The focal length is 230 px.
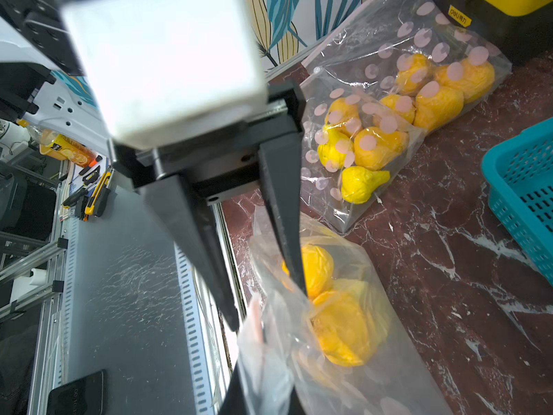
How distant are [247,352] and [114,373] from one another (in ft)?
2.01

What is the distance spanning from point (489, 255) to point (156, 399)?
62.6 cm

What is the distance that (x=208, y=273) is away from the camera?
11.0 centimetres

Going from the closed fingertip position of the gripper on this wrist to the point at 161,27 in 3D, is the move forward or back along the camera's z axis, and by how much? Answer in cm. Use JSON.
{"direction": "back", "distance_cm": 5.4}

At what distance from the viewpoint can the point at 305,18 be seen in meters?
0.64

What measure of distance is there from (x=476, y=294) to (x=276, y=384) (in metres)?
0.42

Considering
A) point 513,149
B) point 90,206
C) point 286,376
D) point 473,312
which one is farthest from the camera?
point 90,206

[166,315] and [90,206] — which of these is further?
[90,206]

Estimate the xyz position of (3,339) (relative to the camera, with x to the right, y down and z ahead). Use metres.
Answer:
(-1.146, 0.517, 0.894)

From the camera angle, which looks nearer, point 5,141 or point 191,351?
point 191,351

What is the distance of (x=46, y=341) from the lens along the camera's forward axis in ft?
1.89

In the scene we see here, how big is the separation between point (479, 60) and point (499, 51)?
0.03 m

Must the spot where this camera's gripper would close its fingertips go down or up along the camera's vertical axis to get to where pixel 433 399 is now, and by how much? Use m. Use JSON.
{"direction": "down", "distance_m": 0.192}

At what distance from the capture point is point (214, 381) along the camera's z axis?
0.42 m

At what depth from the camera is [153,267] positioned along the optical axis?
21.59 inches

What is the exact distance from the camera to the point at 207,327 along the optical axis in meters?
0.46

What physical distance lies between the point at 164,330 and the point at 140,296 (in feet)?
0.34

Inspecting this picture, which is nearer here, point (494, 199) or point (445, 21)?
point (494, 199)

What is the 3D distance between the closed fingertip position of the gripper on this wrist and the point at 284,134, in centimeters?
8.5

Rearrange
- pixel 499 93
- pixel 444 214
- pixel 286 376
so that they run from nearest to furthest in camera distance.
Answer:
pixel 286 376
pixel 444 214
pixel 499 93

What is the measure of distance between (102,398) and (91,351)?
10.5 centimetres

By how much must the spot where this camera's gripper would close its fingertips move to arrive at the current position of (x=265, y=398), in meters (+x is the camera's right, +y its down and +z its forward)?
(0.004, -0.002, -0.033)

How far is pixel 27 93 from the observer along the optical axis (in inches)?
10.96

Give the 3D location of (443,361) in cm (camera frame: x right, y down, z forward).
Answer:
(23.2, 20.1, 34.8)

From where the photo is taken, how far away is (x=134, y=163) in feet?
0.38

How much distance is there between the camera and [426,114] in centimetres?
41.5

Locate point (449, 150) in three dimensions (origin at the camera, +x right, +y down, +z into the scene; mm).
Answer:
(306, -94, 441)
